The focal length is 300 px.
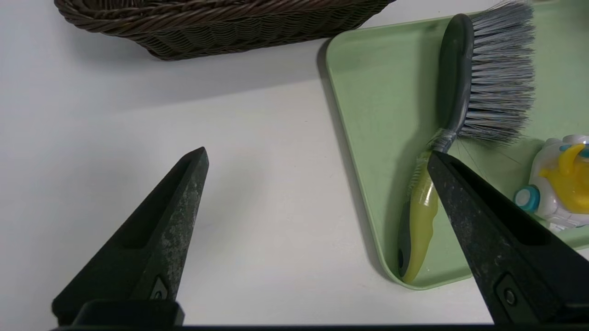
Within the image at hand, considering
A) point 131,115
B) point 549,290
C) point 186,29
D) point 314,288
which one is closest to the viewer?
point 549,290

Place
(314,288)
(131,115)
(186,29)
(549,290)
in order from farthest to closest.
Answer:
1. (131,115)
2. (314,288)
3. (186,29)
4. (549,290)

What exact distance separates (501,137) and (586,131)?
121mm

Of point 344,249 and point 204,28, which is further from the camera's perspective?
point 344,249

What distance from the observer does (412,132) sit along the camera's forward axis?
0.306 meters

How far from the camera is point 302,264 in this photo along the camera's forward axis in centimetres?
26.8

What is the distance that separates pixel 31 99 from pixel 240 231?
0.821 ft

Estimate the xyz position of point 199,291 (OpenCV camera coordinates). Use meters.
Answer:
(-0.082, 0.108, 0.258)

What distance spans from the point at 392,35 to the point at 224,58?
189 millimetres

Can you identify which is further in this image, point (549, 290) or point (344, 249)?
point (344, 249)

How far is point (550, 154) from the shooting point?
276 millimetres

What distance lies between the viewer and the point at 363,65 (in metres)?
0.322

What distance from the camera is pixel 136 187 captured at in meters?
0.278

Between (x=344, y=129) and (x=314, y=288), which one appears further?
(x=344, y=129)

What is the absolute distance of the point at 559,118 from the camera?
1.047ft

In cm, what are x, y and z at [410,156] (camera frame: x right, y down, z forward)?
(11.7, -1.1, 29.9)

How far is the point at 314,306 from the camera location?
26.0cm

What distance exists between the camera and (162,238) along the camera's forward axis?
7.8 centimetres

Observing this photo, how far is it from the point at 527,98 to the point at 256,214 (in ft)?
0.902

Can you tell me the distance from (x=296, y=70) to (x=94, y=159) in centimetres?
21.9

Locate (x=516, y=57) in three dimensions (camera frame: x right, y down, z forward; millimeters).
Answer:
(211, -105, 278)

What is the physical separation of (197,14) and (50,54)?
0.680 ft

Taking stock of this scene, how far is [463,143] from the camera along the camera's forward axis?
30.5 cm
